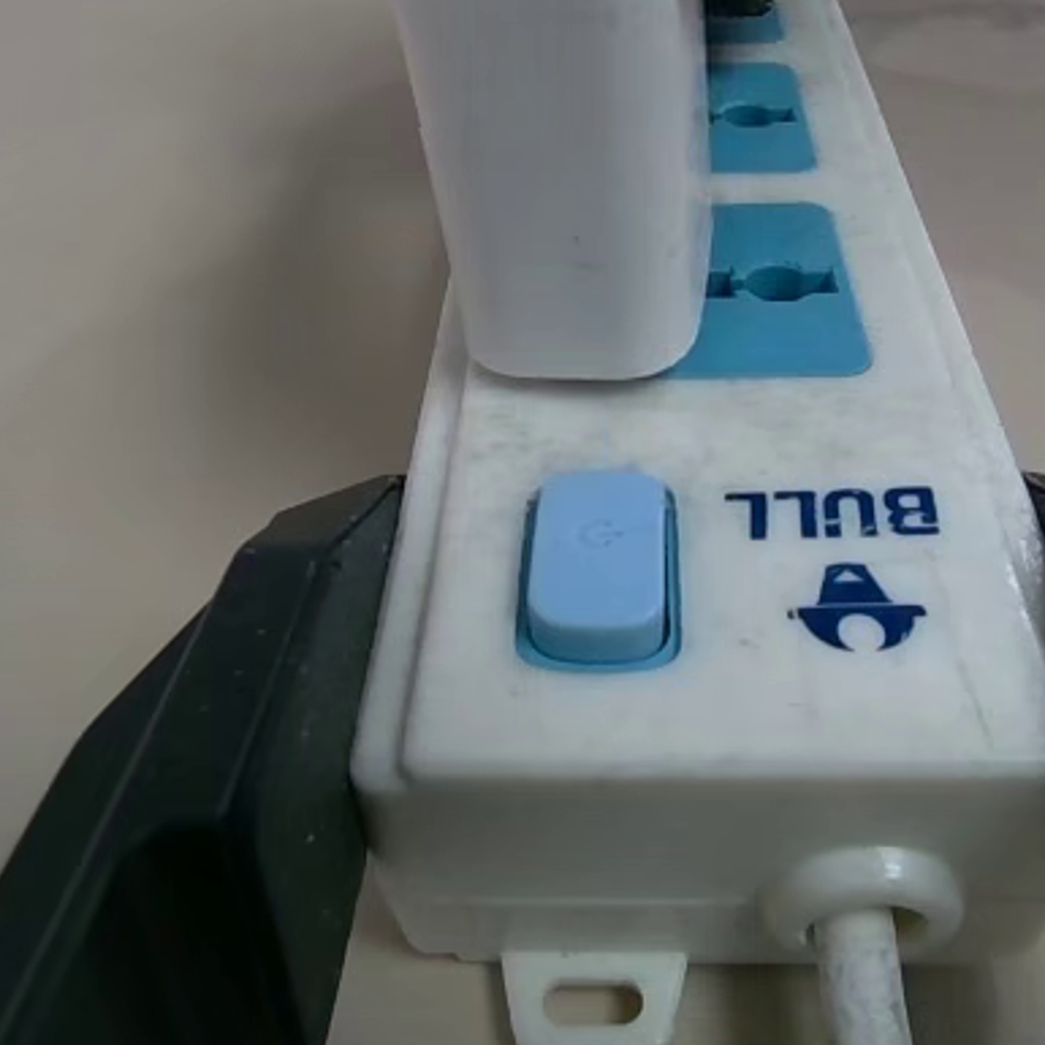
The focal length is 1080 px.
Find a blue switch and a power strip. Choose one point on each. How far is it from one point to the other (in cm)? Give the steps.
Blue switch: at (598, 546), depth ≈ 8.7 cm
Power strip: at (859, 717), depth ≈ 7.8 cm
Offset in the image plane ≈ 2.2 cm
Depth offset = 8.7 - 7.8 = 0.9 cm
Distance = sqrt(offset in the image plane^2 + depth offset^2) = sqrt(2.2^2 + 0.9^2) = 2.4 cm
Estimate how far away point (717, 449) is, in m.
0.099
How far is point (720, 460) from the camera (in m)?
0.098
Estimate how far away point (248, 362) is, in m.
0.158
